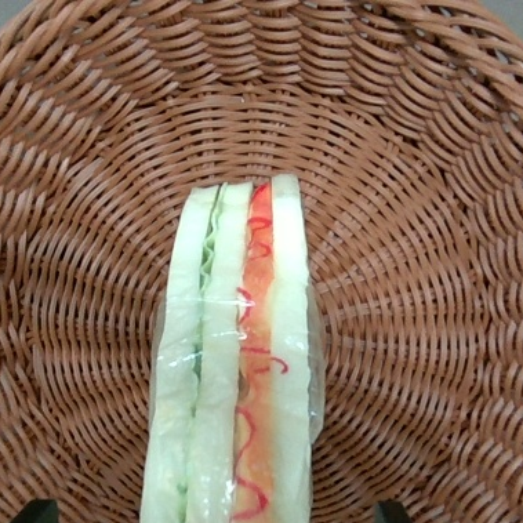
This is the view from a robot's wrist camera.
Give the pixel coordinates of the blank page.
No blank page in view, so I can't say.

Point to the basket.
(478, 276)

